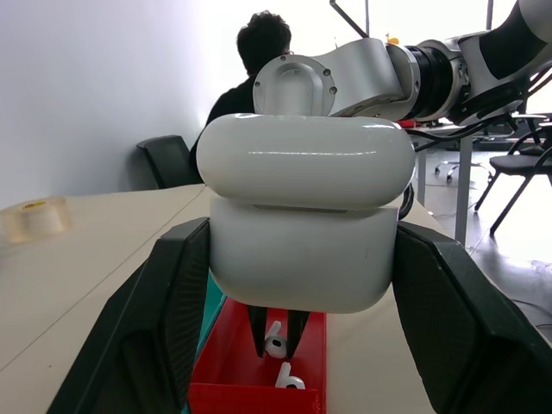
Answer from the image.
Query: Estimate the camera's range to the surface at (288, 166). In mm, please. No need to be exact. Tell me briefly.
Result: Somewhere near 80 mm.
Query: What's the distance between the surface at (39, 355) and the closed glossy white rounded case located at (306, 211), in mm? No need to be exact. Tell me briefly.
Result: 363 mm or so.
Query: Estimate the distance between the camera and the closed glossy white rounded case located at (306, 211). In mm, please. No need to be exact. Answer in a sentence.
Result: That's 88 mm.
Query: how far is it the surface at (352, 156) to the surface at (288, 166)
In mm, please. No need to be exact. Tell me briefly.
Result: 15 mm
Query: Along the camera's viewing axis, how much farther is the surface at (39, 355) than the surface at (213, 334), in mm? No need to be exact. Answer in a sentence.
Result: The surface at (39, 355) is 69 mm farther back.
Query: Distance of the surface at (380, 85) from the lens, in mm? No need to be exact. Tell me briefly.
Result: Estimated at 242 mm.
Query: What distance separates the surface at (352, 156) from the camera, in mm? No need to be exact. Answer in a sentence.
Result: The surface at (352, 156) sits about 79 mm away.
